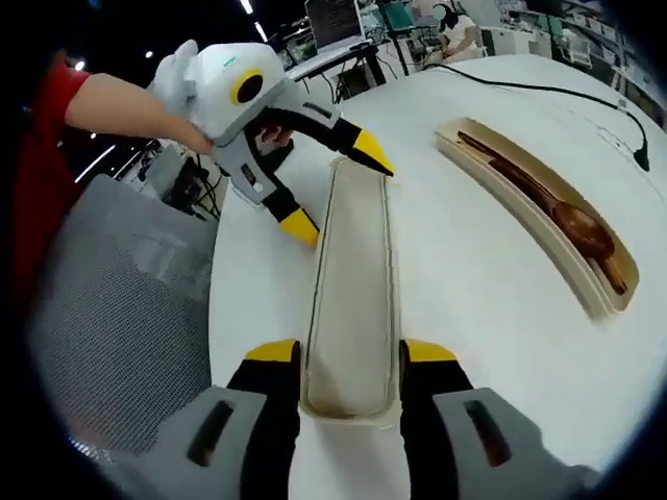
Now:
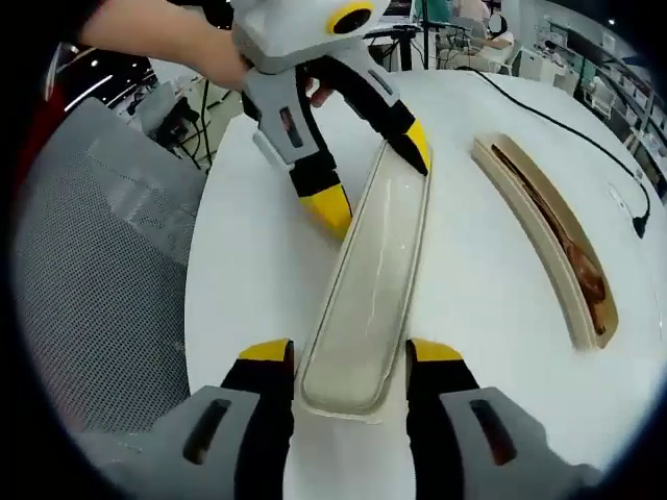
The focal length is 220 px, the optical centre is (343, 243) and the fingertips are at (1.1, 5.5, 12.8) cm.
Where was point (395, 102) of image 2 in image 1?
[335, 123]
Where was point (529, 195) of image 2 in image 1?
[501, 170]
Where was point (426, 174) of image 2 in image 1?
[392, 174]
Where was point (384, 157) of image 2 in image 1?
[338, 173]
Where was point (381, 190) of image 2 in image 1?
[340, 200]
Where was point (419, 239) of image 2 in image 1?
[387, 236]
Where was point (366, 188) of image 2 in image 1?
[327, 203]
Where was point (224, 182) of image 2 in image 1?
[231, 229]
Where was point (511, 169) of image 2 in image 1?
[479, 149]
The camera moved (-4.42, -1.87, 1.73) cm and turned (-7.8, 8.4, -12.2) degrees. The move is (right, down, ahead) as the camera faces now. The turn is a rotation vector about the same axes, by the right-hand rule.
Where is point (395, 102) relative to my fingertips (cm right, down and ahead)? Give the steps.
Same point in image 1: (335, 123)
Lens distortion: too large to triangulate
Depth ≈ 13.5 cm
Right of the camera ≈ 3.8 cm
Down from the camera ≈ -10.4 cm
From the fingertips = (right, down, depth) − fingertips = (3.8, -10.4, 13.5) − (1.1, 5.5, 12.8) = (2.7, -15.9, 0.7) cm
Between the fingers? no
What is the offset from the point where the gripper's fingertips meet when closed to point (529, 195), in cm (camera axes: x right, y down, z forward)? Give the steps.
Same point in image 1: (501, 170)
Lens distortion: too large to triangulate
Depth ≈ 15.4 cm
Right of the camera ≈ 18.3 cm
Down from the camera ≈ -4.7 cm
From the fingertips = (right, down, depth) − fingertips = (18.3, -4.7, 15.4) − (1.1, 5.5, 12.8) = (17.2, -10.2, 2.6) cm
Between the fingers? no
